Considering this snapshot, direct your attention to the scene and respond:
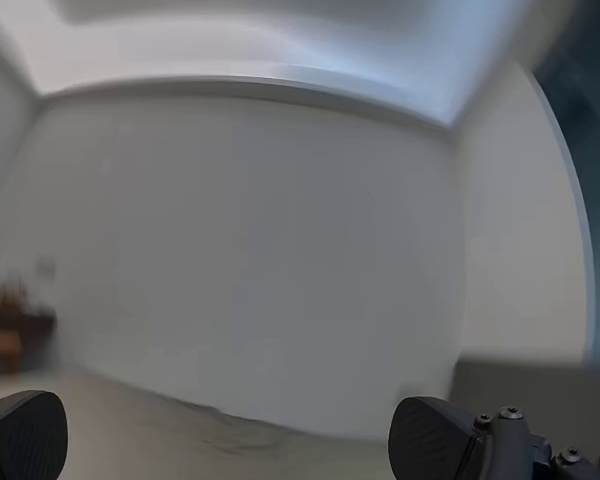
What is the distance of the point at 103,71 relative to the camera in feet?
5.185

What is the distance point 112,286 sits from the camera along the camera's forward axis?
125.0 centimetres

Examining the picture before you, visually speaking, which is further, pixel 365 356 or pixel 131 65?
pixel 131 65

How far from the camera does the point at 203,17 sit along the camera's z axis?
1410mm

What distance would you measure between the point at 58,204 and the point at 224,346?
1.360 m

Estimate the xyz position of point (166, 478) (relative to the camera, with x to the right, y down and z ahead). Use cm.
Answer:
(-30.5, 62.7, 50.6)

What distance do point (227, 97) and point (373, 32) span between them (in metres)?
1.070

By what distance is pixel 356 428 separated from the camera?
1.248m

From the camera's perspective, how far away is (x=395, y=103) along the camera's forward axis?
1.761m

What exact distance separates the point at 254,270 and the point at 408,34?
1.772 m

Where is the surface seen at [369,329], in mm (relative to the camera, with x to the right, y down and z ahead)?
(371, 448, 1409)

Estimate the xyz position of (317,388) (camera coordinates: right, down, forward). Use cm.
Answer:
(11.4, 71.9, 128.1)

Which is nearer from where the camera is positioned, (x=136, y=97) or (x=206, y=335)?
(x=206, y=335)

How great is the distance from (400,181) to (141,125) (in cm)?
167.3

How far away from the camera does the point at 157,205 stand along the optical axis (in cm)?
141.7

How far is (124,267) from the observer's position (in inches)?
50.77

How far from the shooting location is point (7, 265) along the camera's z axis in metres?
1.135

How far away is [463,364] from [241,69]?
7.348ft

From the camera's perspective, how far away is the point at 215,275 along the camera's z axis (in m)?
1.361

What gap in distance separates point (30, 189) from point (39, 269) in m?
0.625
